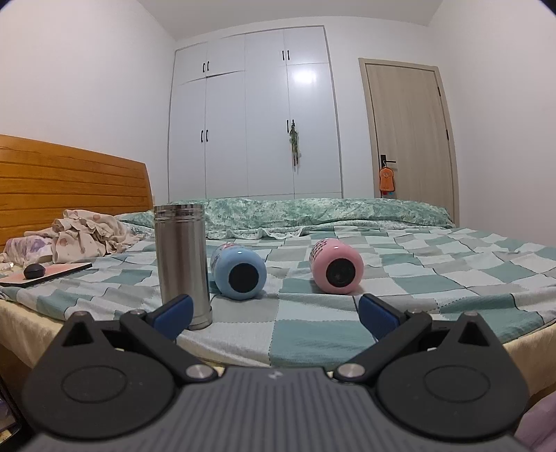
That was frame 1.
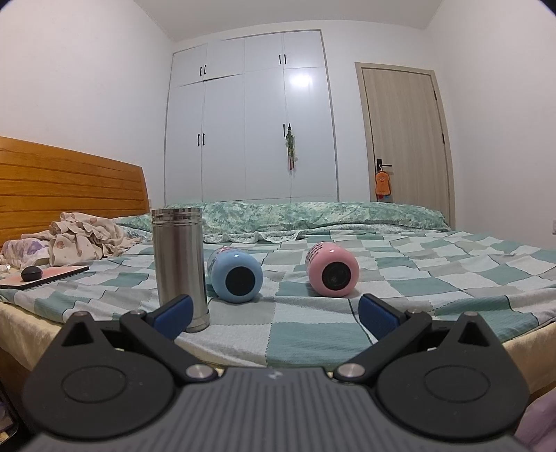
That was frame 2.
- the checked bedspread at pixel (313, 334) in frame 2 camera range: 0.3 meters
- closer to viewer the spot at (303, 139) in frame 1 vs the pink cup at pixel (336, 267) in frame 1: The pink cup at pixel (336, 267) in frame 1
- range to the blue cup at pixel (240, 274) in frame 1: 0.4 meters
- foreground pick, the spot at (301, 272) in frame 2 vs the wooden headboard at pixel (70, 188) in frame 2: The spot at (301, 272) in frame 2
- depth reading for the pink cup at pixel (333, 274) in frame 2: 0.4 meters
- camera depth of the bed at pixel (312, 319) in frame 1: 0.3 meters
